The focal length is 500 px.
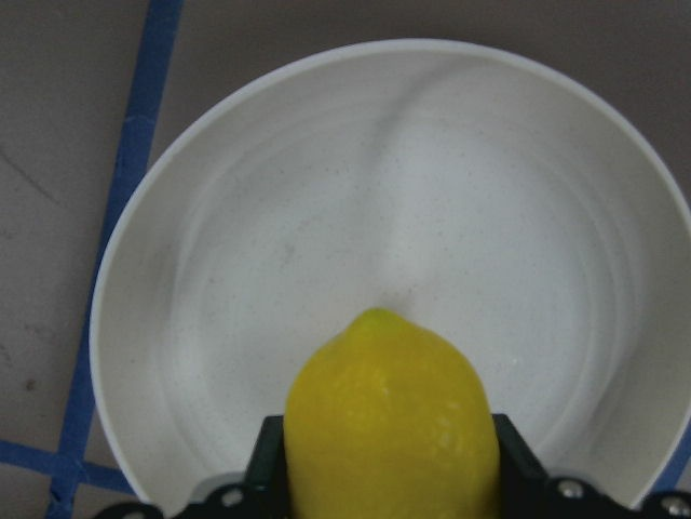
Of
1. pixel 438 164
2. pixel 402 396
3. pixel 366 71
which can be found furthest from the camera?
pixel 438 164

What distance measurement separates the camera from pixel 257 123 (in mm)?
151

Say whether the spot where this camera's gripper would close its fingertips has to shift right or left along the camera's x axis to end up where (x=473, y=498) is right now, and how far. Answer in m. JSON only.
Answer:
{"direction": "right", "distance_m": 0.017}

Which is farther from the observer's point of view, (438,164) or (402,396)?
(438,164)

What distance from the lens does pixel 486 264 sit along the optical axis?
0.178 metres

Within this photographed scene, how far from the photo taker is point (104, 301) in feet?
0.490

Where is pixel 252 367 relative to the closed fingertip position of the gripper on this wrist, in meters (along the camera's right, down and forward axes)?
(-0.046, -0.019, 0.022)

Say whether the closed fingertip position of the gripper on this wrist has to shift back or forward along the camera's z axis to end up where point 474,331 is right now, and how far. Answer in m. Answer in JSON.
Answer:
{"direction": "forward", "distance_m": 0.023}

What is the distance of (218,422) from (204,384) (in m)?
0.015

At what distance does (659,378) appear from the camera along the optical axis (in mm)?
174

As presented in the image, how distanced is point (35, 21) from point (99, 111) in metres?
0.032

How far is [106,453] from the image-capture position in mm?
194

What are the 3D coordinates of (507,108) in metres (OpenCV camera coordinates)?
(0.050, -0.047, 0.157)

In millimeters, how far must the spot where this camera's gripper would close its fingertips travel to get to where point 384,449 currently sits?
49

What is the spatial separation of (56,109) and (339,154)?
0.092 m

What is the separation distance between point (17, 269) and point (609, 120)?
7.83 inches

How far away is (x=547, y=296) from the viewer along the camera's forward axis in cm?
18.1

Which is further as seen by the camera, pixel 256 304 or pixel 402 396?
pixel 256 304

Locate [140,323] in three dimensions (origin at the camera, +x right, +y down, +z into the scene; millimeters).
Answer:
(-68, 21, 164)

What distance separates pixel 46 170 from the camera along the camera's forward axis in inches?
6.54

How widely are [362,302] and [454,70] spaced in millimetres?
82

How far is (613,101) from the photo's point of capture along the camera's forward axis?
6.66 inches

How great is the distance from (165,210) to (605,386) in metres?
0.166

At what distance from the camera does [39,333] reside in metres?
0.180

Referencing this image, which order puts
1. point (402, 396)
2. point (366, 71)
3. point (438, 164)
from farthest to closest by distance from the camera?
point (438, 164)
point (366, 71)
point (402, 396)

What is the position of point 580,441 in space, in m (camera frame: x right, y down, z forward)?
(0.088, 0.069, 0.191)
